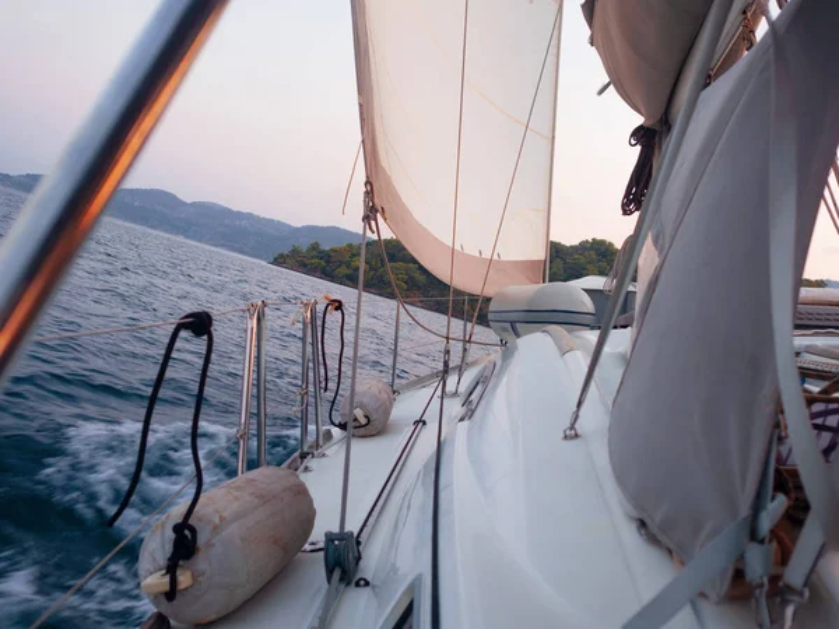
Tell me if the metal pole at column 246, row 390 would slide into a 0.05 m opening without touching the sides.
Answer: Yes.
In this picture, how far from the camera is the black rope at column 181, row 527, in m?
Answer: 1.528 m.
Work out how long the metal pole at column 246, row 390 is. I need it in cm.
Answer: 53.5 cm.
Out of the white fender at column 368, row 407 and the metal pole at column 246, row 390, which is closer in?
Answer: The metal pole.
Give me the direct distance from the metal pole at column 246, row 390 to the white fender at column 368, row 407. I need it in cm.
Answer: 94.4 cm.
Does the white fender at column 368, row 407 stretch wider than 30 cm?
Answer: No.
